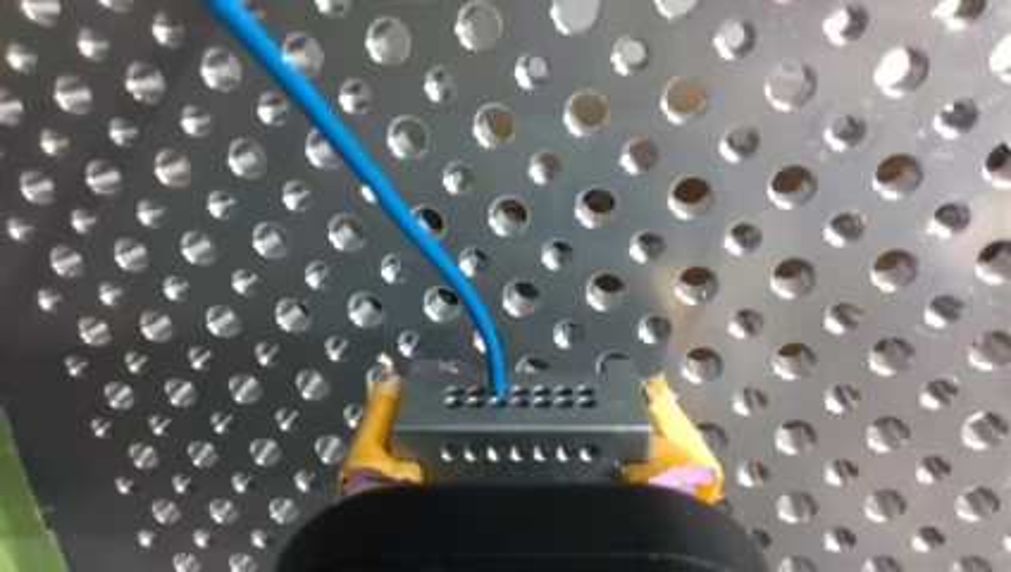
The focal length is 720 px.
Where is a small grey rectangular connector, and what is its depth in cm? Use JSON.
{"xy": [556, 434], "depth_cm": 11.3}
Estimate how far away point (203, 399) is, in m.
0.199
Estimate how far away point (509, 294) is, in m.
0.171
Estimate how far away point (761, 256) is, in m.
0.156
